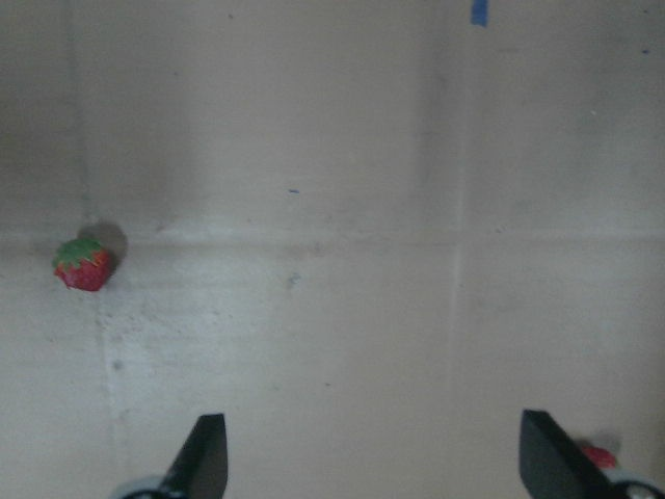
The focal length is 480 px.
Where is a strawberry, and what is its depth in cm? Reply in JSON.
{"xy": [81, 262], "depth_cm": 30.5}
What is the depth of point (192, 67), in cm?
29.7
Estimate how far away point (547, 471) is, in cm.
12.7
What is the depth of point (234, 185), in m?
0.314
